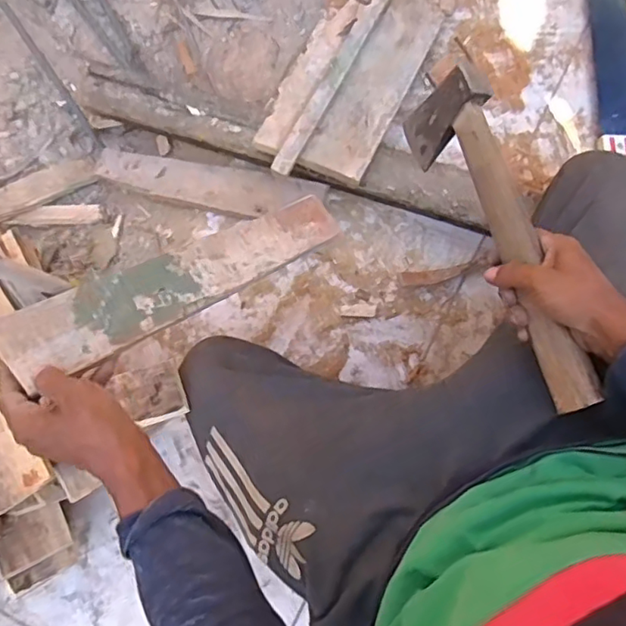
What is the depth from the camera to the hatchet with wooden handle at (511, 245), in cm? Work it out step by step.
Edges: (443, 79), (567, 413)
Real size across the view ≈ 33.6 cm
Apparent size = √((567 − 443)² + (413 − 79)²) = 356 px
Focal length ≈ 570 px
Depth = focal length × real size / apparent size = 570 × 33.6 / 356 = 53.8 cm
